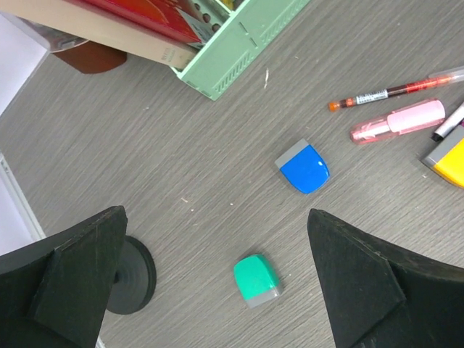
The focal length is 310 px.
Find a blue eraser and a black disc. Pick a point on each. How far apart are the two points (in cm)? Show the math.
Blue eraser: at (301, 163), depth ≈ 34.0 cm
Black disc: at (132, 291), depth ≈ 42.7 cm
Offset in the image plane ≈ 27.0 cm
Depth offset = 42.7 - 34.0 = 8.7 cm
Distance = √(offset in the image plane² + depth offset²) = √(27.0² + 8.7²) = 28.4 cm
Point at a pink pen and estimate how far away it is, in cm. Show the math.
Location: (423, 115)
Edges: (394, 111), (400, 134)
Apparent size = √((400 - 394)² + (134 - 111)²) = 24 px
Physical size ≈ 2.4 cm
Distance from the camera = focal length × physical size / apparent size = 310 × 2.4 / 24 = 31.0 cm
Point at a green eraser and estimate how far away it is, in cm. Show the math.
Location: (258, 283)
Edges: (246, 258), (267, 301)
Apparent size = √((267 - 246)² + (301 - 258)²) = 48 px
Physical size ≈ 5.2 cm
Distance from the camera = focal length × physical size / apparent size = 310 × 5.2 / 48 = 33.6 cm
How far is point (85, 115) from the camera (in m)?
0.498
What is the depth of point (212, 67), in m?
0.346
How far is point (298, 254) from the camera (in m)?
0.357
